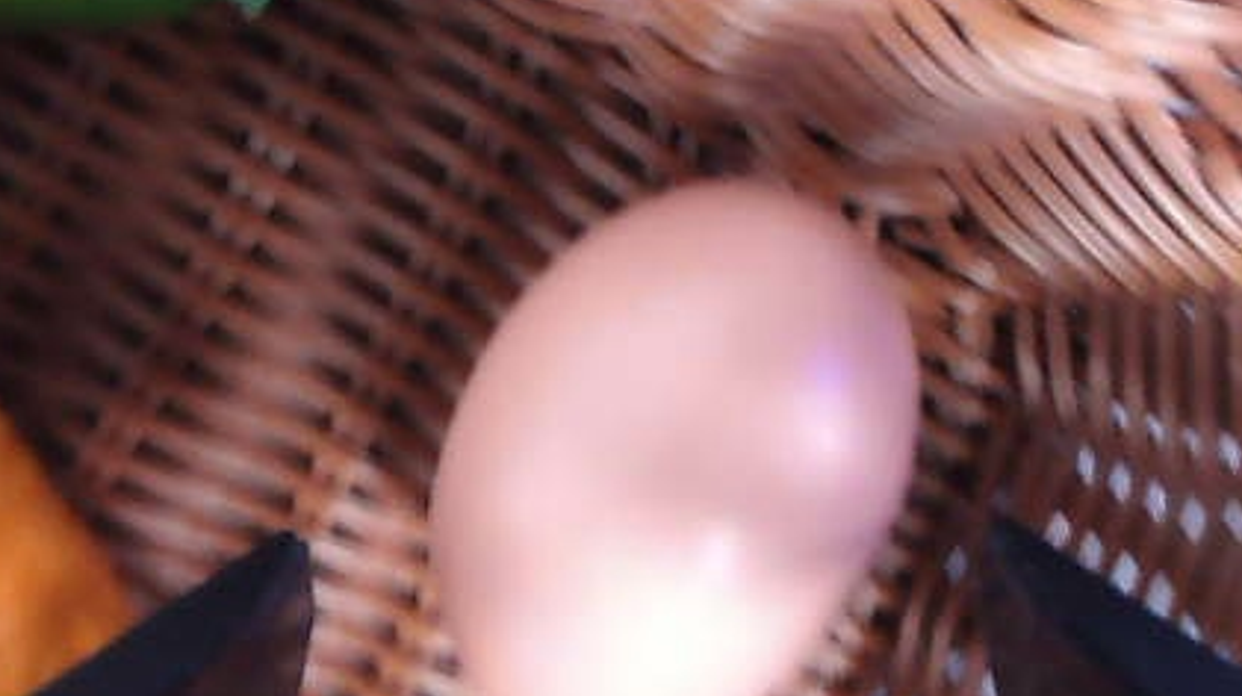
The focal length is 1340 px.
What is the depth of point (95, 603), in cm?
13.6
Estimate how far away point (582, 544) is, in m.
0.123
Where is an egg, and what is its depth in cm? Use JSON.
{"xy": [677, 458], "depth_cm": 12.1}
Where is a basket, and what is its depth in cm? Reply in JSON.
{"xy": [1202, 166], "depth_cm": 12.2}
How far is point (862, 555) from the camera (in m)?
0.129
